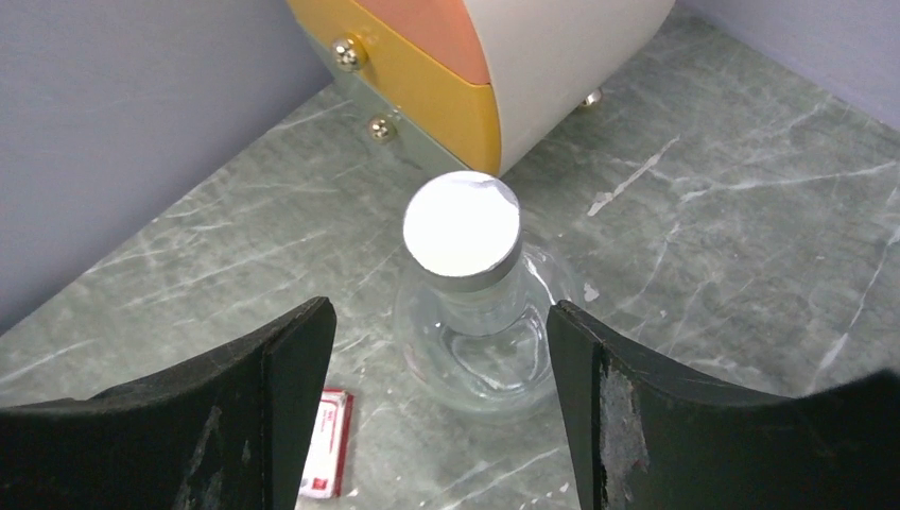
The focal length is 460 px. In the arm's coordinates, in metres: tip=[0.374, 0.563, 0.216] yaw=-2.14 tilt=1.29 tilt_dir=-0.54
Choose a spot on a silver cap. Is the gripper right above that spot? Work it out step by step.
Silver cap: at (464, 218)
Going straight down, the gripper lands at: (440, 310)
Offset right in the image ≈ 0.012 m
Offset up in the image ≈ 0.016 m
Image right, in the arm's axes = (cos(yaw), sin(yaw)) = (cos(-2.14), sin(-2.14)) = (-0.539, -0.842)
Image up, in the arm's axes = (-sin(yaw), cos(yaw)) = (0.842, -0.539)
Move = offset right × image right + offset up × image up = 0.012 × (-0.539, -0.842) + 0.016 × (0.842, -0.539) = (0.007, -0.019) m
Target = tip + move = (0.374, 0.563) + (0.007, -0.019) = (0.381, 0.544) m
Distance to move = √(0.007² + (-0.019)²) = 0.02025 m
Lined up (within 0.02 m)? 0.02025 ≥ 0.02, so no
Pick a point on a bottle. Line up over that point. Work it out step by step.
Bottle: at (485, 278)
Going straight down, the gripper lands at: (440, 310)
Offset right in the image ≈ 0.016 m
Offset up in the image ≈ 0.001 m
Image right, in the arm's axes = (cos(yaw), sin(yaw)) = (cos(-2.14), sin(-2.14)) = (-0.539, -0.842)
Image up, in the arm's axes = (-sin(yaw), cos(yaw)) = (0.842, -0.539)
Move = offset right × image right + offset up × image up = 0.016 × (-0.539, -0.842) + 0.001 × (0.842, -0.539) = (-0.008, -0.014) m
Target = tip + move = (0.374, 0.563) + (-0.008, -0.014) = (0.366, 0.549) m
Distance to move = √((-0.008)² + (-0.014)²) = 0.016 m
Lined up before the move (within 0.02 m)? 0.016 < 0.02, so yes
